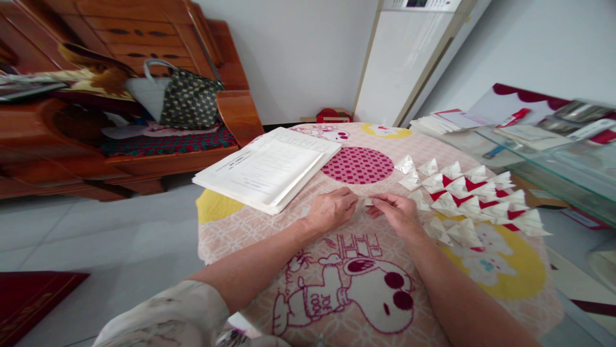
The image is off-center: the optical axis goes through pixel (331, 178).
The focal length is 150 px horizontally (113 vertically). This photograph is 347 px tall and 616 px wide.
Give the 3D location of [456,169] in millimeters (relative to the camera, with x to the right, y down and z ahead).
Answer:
(383, -36, 463)

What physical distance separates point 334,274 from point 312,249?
6.3cm

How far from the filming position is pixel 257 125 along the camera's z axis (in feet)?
2.34

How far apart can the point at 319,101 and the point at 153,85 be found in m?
0.94

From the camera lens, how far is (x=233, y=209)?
0.34 metres

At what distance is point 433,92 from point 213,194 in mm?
1595

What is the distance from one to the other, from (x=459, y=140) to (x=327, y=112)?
998mm

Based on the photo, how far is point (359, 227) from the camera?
332mm

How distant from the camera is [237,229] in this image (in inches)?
12.03

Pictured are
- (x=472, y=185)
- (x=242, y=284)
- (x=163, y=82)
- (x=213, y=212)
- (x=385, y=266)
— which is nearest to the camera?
(x=242, y=284)

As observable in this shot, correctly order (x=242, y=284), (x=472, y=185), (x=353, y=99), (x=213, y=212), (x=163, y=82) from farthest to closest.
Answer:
(x=353, y=99) > (x=163, y=82) > (x=472, y=185) > (x=213, y=212) > (x=242, y=284)

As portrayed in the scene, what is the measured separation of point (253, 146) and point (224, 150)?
0.39 metres

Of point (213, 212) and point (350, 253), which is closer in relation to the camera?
point (350, 253)

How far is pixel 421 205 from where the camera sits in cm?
37.9

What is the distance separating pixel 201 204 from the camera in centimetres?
34.5

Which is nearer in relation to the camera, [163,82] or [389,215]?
[389,215]

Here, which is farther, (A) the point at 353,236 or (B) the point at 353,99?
(B) the point at 353,99

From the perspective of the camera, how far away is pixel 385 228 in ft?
1.09

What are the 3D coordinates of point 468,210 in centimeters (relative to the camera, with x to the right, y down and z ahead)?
(33.6, 10.4, 37.0)

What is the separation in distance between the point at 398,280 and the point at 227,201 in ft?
1.33

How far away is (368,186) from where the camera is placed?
0.42 m

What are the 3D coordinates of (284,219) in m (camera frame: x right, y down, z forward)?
(-0.101, 0.119, 0.327)

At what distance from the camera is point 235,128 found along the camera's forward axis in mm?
680
